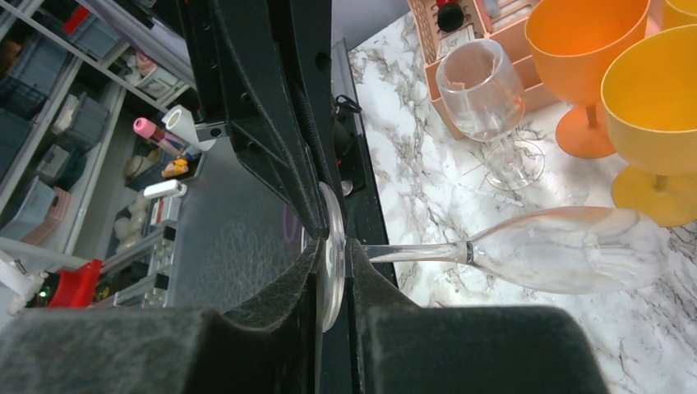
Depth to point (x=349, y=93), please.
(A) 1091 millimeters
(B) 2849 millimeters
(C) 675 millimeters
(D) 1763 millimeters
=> (C) 675 millimeters
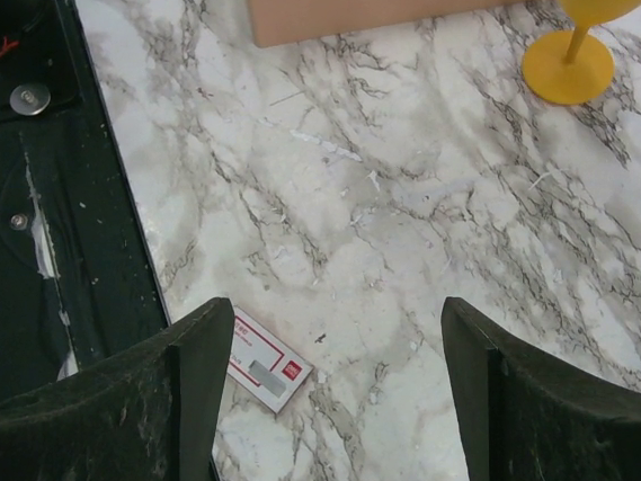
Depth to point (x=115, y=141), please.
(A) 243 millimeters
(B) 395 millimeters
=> (B) 395 millimeters
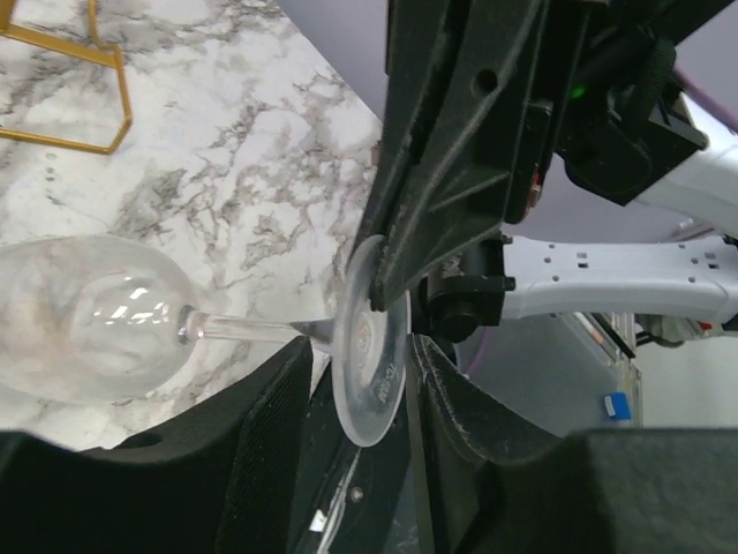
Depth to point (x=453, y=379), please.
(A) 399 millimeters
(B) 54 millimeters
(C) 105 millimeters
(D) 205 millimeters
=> (C) 105 millimeters
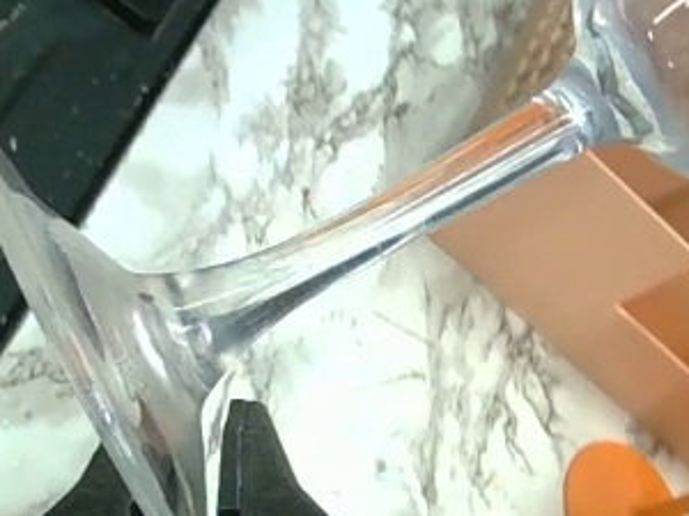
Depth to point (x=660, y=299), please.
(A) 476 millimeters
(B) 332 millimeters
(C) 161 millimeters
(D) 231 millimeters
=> (A) 476 millimeters
